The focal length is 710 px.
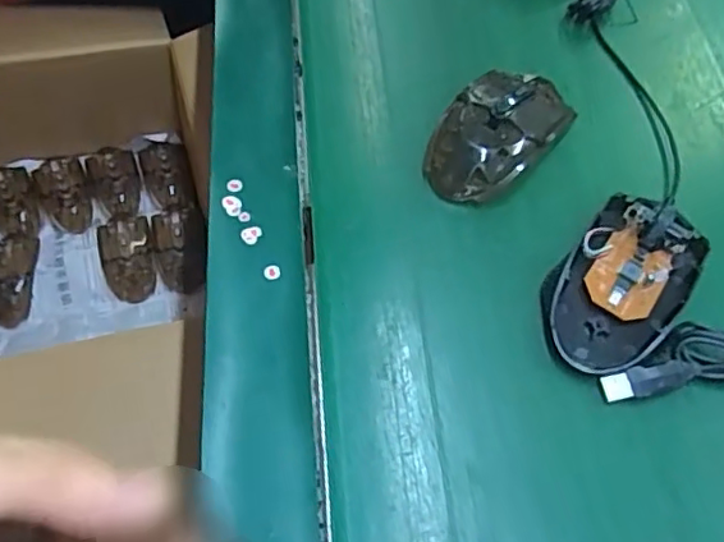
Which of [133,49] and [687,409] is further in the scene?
[133,49]

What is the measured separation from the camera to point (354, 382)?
33.9 centimetres

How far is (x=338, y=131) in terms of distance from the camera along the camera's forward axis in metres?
0.43

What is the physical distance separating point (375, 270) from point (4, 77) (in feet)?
2.02

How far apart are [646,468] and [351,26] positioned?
0.32 meters

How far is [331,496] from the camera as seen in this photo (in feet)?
1.03

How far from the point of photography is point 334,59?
457mm

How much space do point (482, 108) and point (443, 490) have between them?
0.21 meters

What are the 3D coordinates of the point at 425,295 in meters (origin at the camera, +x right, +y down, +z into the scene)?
(0.033, 0.013, 0.366)

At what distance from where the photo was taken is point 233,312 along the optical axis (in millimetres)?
351

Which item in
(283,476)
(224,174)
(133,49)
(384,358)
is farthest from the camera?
(133,49)

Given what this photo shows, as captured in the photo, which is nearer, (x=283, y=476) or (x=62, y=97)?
(x=283, y=476)

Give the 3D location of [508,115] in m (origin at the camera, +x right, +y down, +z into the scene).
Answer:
(0.082, -0.087, 0.396)

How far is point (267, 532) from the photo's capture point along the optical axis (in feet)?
0.98

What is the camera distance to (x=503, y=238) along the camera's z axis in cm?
38.9

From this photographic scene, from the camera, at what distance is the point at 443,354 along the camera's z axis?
34.9 cm

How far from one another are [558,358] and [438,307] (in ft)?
0.21

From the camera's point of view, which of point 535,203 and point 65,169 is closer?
point 535,203

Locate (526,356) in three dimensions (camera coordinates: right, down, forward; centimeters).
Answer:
(8.1, 4.2, 34.9)

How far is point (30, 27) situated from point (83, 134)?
13.5 cm

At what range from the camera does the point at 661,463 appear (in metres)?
0.32

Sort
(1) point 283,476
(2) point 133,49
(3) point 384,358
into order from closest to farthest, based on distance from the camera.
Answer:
(1) point 283,476, (3) point 384,358, (2) point 133,49

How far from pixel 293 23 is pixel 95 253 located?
0.48 meters
